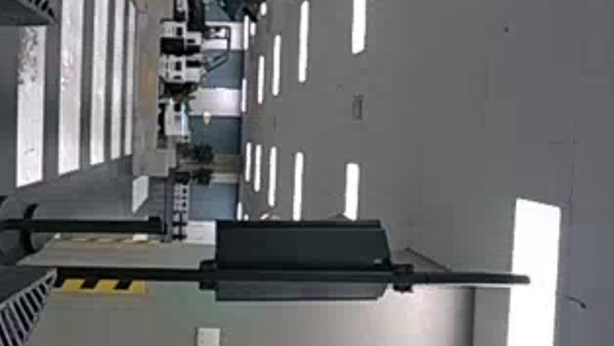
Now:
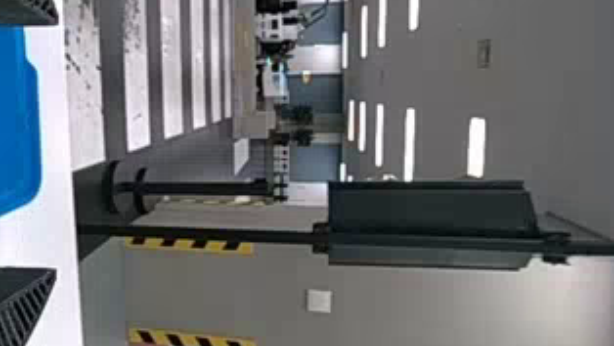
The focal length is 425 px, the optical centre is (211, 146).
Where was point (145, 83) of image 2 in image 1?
[40, 116]
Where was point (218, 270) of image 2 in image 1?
[109, 312]
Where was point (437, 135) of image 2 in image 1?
[320, 178]
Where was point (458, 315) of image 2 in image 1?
[333, 345]
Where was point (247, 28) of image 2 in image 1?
[151, 67]
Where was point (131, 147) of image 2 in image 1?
[21, 182]
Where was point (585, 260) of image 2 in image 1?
[426, 288]
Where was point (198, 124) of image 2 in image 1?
[96, 160]
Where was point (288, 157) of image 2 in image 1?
[188, 196]
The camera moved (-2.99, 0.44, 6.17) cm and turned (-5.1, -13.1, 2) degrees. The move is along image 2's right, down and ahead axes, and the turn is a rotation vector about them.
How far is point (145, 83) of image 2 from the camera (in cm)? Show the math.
In image 1: (40, 116)
Lens distortion: small
Without the rotation = (40, 116) rotated by (5.1, 13.1, -2) degrees = (143, 85)
Parallax in x = 143 − 145 = -2 px, too small to triangulate
Depth ≈ 294.8 cm
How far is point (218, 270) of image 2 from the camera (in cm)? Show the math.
In image 1: (109, 312)
Lens distortion: small
Without the rotation = (109, 312) rotated by (5.1, 13.1, -2) degrees = (214, 268)
Parallax in x = 214 − 218 = -4 px, too small to triangulate
Depth ≈ 246.0 cm
